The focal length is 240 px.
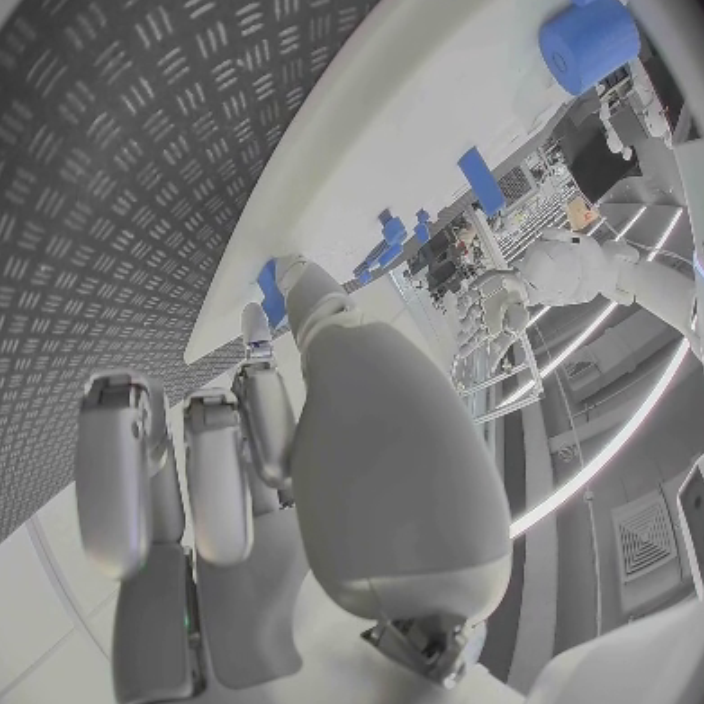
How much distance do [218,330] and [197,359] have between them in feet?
0.102

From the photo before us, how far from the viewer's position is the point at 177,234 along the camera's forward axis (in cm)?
6.5

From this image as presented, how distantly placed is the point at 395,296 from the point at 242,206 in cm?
134.1

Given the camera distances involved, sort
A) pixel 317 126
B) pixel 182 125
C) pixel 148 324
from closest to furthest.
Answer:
pixel 182 125 → pixel 317 126 → pixel 148 324

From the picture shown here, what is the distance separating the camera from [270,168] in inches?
2.77

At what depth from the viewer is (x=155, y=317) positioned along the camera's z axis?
8.8 cm

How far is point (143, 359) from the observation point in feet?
0.341

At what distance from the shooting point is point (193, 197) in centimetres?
5.9

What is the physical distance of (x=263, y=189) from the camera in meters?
0.074

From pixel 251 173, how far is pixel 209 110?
2.9cm

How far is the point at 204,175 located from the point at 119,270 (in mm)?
37

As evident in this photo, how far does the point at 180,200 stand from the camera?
0.056 m

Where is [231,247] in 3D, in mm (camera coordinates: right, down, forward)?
(-50, -36, 90)

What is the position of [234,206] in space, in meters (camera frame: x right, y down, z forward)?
(-0.042, -0.044, 0.077)

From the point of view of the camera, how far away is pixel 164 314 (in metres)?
0.092

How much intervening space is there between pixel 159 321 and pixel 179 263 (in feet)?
0.112

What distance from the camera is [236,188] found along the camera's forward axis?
7.0 cm

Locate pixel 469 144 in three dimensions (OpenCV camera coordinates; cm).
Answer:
(7.6, -10.3, 12.4)

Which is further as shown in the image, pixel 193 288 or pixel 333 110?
pixel 193 288

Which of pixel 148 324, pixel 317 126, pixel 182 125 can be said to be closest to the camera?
pixel 182 125

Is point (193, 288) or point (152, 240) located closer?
point (152, 240)

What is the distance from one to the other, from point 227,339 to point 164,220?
0.126 meters

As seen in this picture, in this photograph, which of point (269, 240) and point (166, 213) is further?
point (269, 240)
